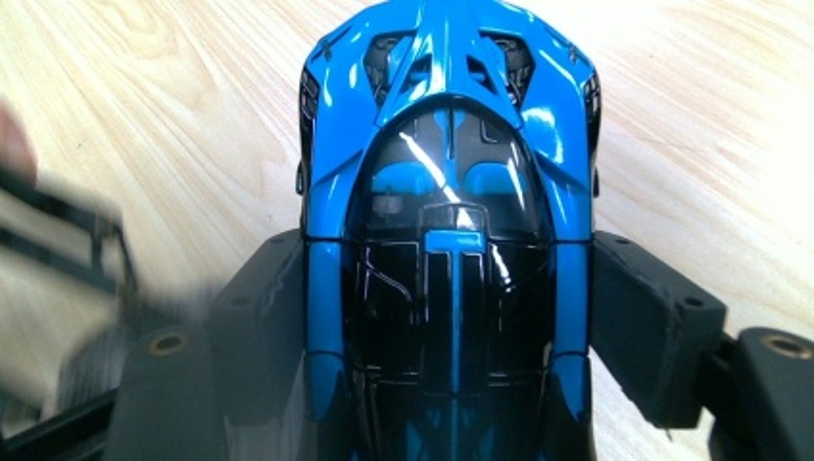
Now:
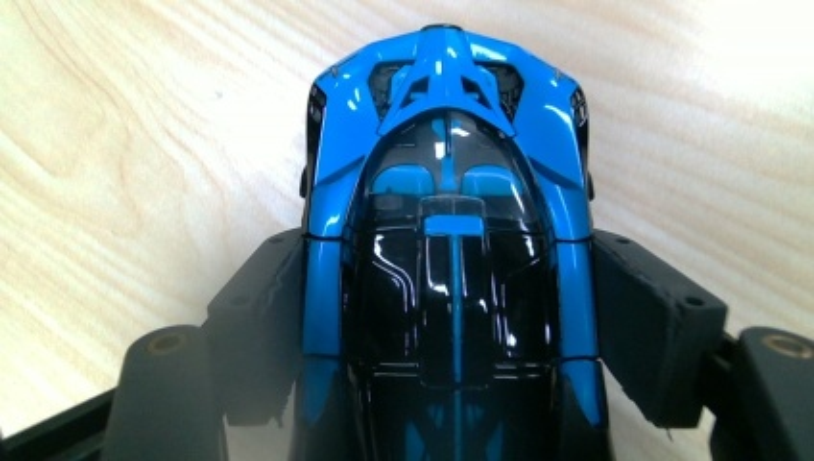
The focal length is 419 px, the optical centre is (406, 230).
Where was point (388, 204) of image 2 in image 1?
moved
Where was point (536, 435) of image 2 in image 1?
moved
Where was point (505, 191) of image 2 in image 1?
moved
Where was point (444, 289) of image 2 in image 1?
moved
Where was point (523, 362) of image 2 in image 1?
moved
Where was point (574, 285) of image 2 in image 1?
moved
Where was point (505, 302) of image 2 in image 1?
moved
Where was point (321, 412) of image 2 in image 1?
moved
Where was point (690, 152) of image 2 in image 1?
out of view
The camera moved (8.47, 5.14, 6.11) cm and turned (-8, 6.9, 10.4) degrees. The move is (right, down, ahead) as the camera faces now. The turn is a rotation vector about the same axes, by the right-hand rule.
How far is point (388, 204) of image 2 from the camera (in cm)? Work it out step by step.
Match in image 1: it moved, so can't triangulate
Depth by eye ≈ 8.0 cm
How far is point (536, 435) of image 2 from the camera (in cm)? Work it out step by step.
Match in image 1: it moved, so can't triangulate
Depth by eye ≈ 7.6 cm
